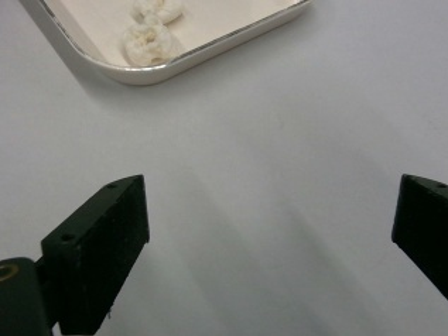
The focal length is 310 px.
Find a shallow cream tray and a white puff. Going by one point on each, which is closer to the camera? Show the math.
Shallow cream tray: at (216, 24), depth: about 17.4 cm
White puff: at (151, 45), depth: about 14.7 cm
Compare the depths: 14.7 < 17.4
Closer: white puff
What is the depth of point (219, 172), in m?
0.139
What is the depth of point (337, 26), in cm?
19.7
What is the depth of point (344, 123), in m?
0.164
